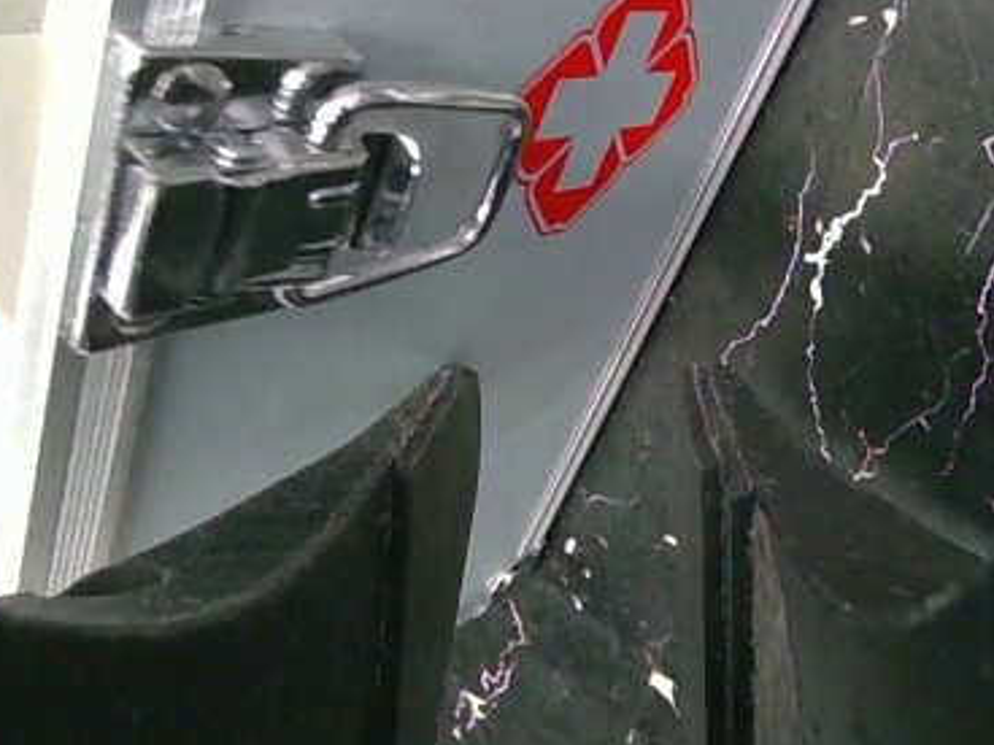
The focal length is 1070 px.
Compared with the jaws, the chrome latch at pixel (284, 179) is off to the left.
